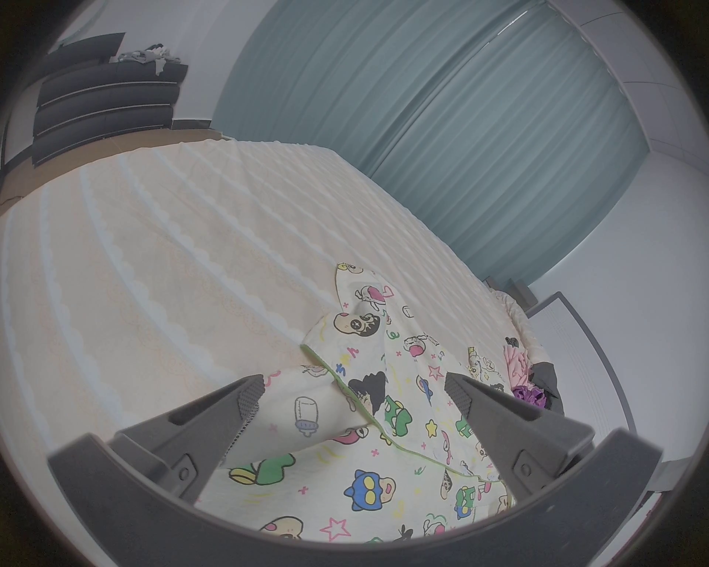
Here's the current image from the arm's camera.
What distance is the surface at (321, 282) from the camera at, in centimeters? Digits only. 26.8
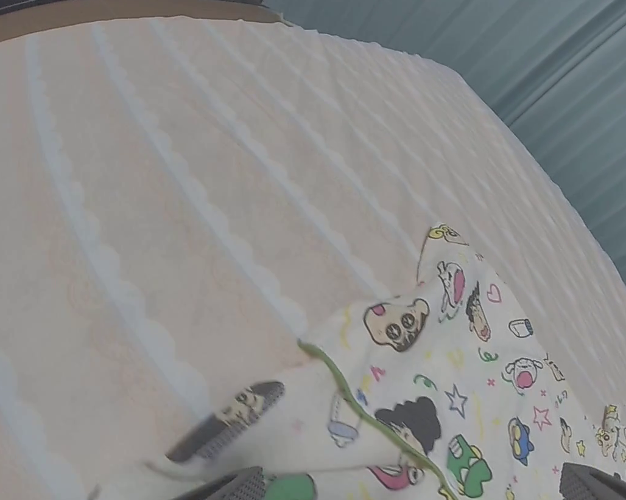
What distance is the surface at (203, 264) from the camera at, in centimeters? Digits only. 20.3
